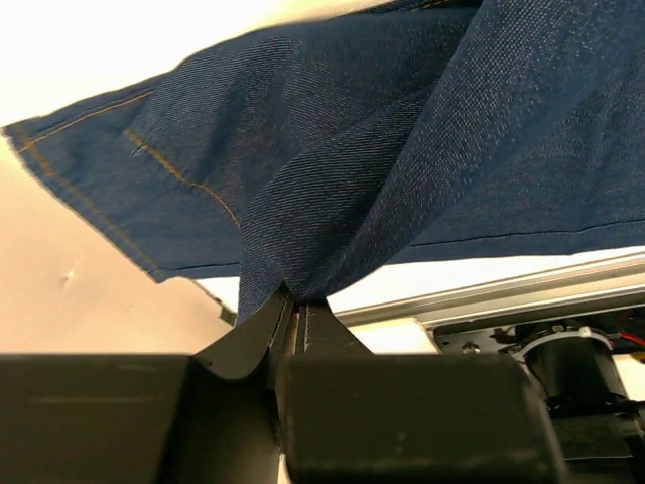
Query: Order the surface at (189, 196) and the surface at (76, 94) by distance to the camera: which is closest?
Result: surface at (76, 94)
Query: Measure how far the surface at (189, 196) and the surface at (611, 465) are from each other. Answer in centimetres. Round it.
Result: 30
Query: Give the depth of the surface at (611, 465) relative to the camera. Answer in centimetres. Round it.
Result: 23
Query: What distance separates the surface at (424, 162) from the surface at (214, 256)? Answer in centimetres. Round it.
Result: 21
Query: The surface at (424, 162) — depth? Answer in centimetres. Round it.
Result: 13
